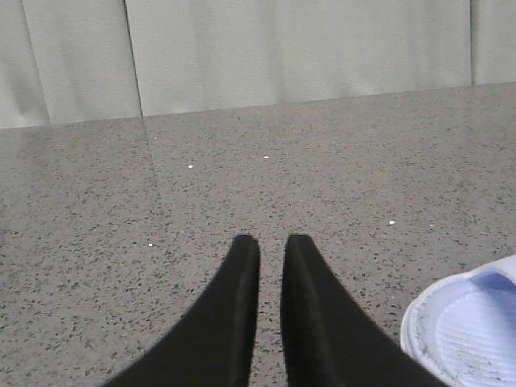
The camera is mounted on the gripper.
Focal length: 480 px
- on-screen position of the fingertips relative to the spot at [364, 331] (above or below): above
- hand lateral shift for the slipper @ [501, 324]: right 9.9 centimeters
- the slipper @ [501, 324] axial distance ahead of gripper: 6.9 centimeters
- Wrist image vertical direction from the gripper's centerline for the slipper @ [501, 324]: down
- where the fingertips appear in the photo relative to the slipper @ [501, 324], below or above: above
